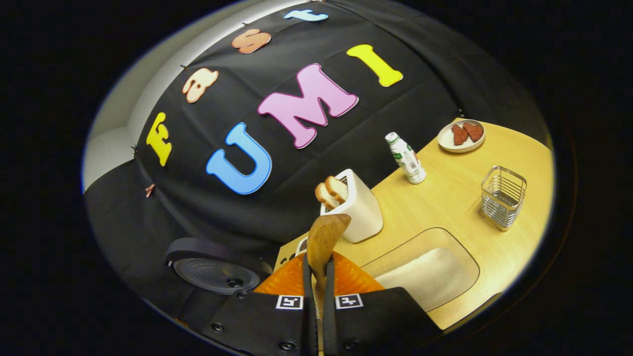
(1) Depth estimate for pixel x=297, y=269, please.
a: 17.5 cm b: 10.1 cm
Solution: b
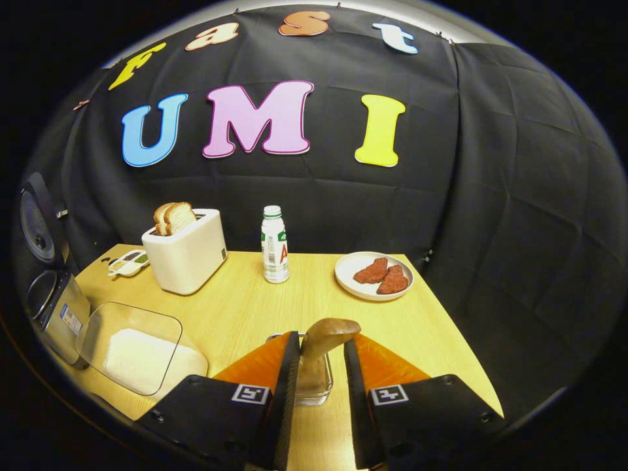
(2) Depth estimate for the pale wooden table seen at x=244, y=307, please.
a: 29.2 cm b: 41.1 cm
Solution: b
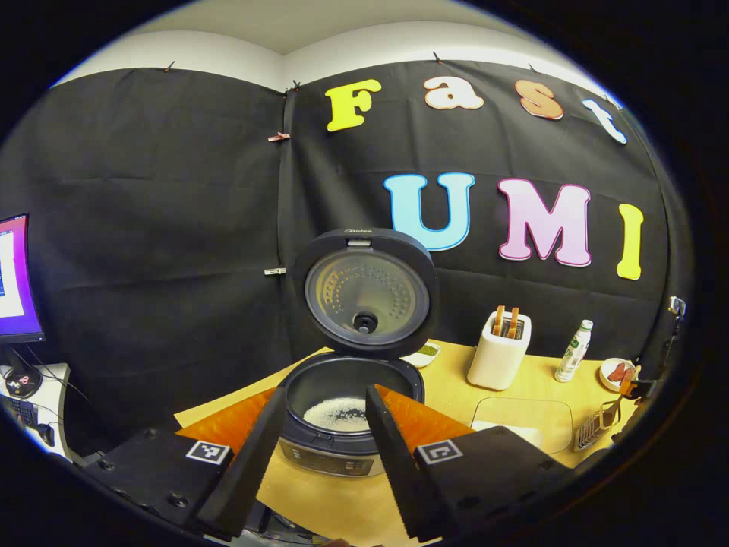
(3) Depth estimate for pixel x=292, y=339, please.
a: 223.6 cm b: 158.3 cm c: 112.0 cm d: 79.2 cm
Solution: c
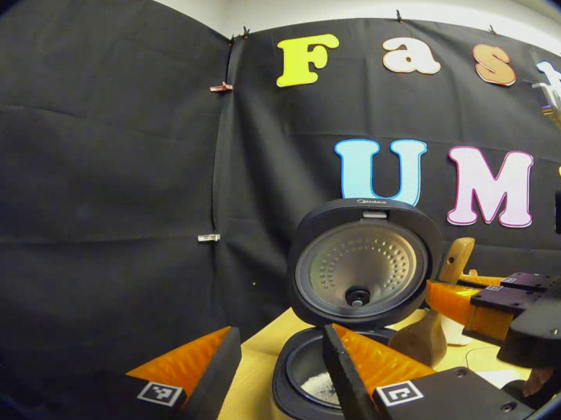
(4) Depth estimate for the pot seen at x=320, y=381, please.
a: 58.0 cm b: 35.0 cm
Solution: b
